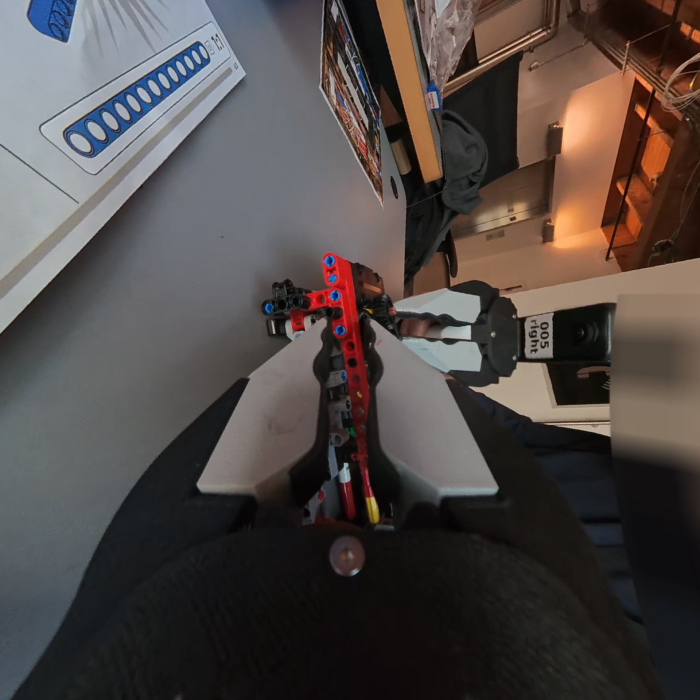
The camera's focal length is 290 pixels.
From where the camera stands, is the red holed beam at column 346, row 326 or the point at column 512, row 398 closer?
The red holed beam at column 346, row 326.
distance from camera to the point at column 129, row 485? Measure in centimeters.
About 8.9 cm.
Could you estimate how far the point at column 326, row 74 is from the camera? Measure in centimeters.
About 28.3 cm.
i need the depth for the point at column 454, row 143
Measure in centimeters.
About 90.7 cm.
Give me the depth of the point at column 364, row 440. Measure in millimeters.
About 147 mm.
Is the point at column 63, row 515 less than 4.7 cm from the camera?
No.
